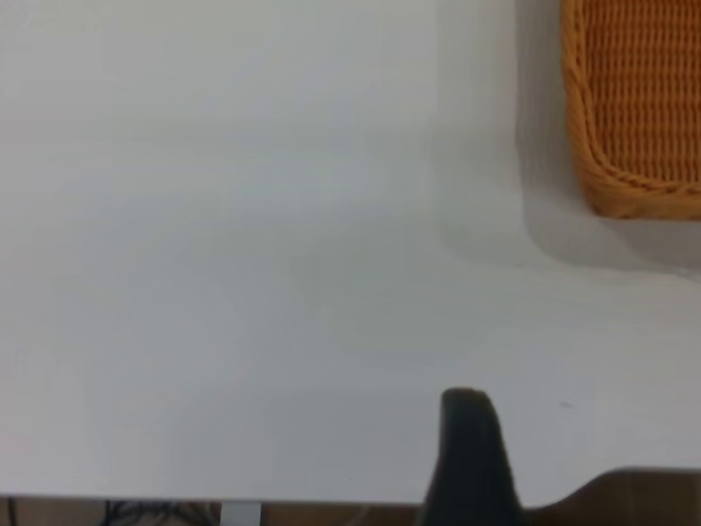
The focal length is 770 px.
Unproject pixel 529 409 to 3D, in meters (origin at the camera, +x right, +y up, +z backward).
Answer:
(0.109, -0.090, -0.472)

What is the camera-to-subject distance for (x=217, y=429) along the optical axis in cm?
46.7

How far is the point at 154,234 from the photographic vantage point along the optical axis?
0.516 m

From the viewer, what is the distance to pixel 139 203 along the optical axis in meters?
0.525

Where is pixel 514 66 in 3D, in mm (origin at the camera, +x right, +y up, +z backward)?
(121, 146, -569)

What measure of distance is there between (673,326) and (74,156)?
0.415 metres

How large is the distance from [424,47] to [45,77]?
0.906 ft

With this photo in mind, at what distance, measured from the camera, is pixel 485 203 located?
0.526 meters

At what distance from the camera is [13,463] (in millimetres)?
460

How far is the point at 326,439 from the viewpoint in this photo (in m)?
0.464

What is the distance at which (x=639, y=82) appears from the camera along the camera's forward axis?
0.548 meters

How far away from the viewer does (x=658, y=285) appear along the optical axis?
1.650 ft

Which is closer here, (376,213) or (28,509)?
(376,213)

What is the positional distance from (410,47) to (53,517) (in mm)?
926

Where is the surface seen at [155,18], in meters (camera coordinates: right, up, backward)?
(-0.146, 0.184, -0.585)

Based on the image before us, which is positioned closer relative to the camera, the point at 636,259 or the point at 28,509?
the point at 636,259

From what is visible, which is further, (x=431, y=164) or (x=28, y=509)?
(x=28, y=509)

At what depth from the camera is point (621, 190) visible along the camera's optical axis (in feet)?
1.387

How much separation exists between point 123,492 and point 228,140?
0.243m

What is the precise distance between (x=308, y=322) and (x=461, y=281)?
0.339 ft

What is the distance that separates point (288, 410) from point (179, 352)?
7.9 centimetres
